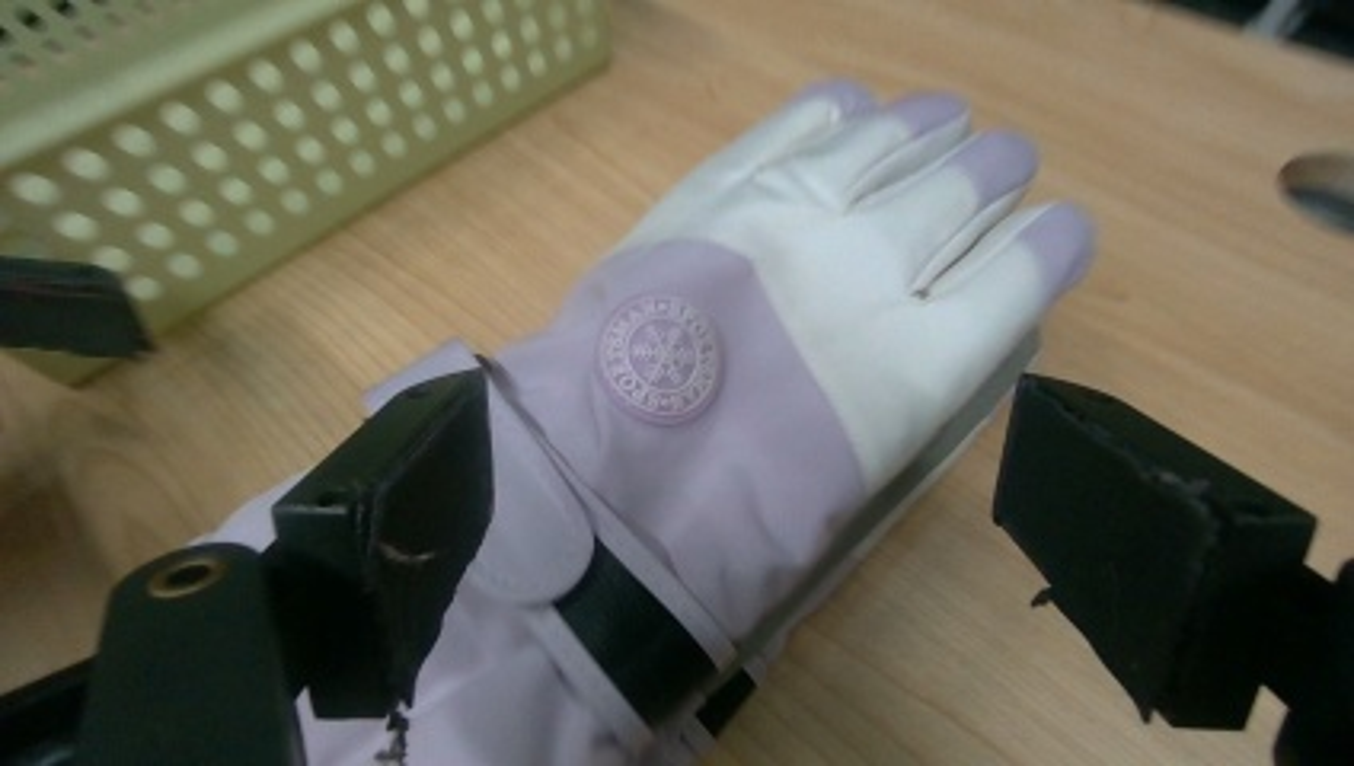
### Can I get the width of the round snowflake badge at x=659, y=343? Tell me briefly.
roughly 2.6 cm

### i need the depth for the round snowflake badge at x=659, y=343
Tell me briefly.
The round snowflake badge at x=659, y=343 sits about 15.2 cm away.

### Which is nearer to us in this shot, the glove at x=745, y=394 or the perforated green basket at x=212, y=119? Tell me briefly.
The glove, by the look of it.

